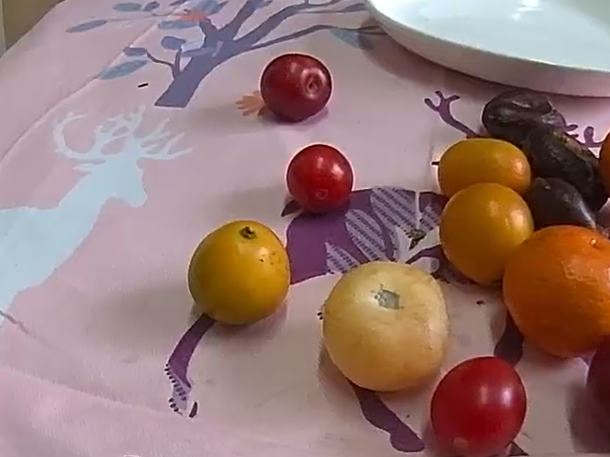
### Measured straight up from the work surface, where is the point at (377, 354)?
0.8 inches

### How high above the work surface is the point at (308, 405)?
0.0 inches

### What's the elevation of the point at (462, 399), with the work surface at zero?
0.8 inches

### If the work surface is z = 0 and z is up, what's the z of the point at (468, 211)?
1.0 inches

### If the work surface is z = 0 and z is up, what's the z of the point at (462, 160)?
1.0 inches

